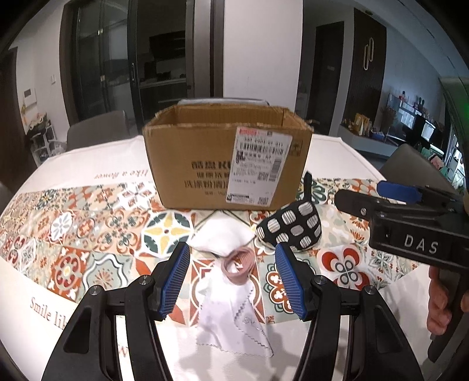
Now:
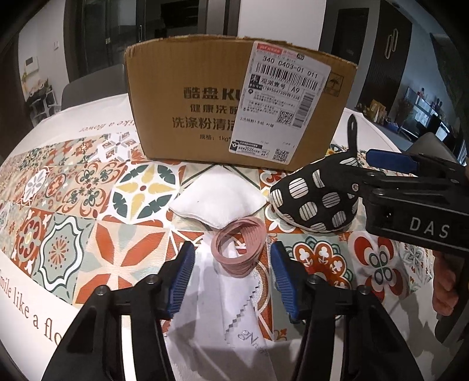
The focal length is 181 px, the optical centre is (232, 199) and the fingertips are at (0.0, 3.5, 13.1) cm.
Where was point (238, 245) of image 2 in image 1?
[238, 265]
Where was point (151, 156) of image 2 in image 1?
[168, 206]
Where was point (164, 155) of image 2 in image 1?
[179, 205]
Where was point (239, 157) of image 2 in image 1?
[234, 204]
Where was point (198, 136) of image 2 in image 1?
[203, 192]
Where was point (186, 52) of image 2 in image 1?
[191, 137]
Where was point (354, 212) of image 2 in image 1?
[318, 236]
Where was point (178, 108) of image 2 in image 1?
[188, 175]
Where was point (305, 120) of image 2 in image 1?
[277, 175]
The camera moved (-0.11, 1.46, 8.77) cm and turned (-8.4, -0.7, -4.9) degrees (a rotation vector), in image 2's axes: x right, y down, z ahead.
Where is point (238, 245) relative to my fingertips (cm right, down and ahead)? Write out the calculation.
Same point in image 1: (238, 265)
Lens distortion: small
Corrected for the turn = (238, 265) rotated by (8.4, 0.7, 4.9) degrees = (236, 237)
Disparity in y = 237 - 245 = -8 px, too small to triangulate
Estimated depth: about 15.4 cm
Right of the camera: about 0.6 cm
Down from the camera: about 4.1 cm
From the fingertips = (right, down, depth) - fingertips = (0.6, 4.1, 15.4) - (0.0, 3.5, 13.1) = (0.6, 0.6, 2.3) cm
Between the fingers? no
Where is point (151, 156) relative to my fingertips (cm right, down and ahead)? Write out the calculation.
Same point in image 1: (168, 206)
Lens distortion: too large to triangulate
Estimated depth: about 21.4 cm
Right of the camera: about -10.5 cm
Down from the camera: about -5.6 cm
From the fingertips = (right, down, depth) - fingertips = (-10.5, -5.6, 21.4) - (0.0, 3.5, 13.1) = (-10.5, -9.1, 8.3) cm
Between the fingers? no
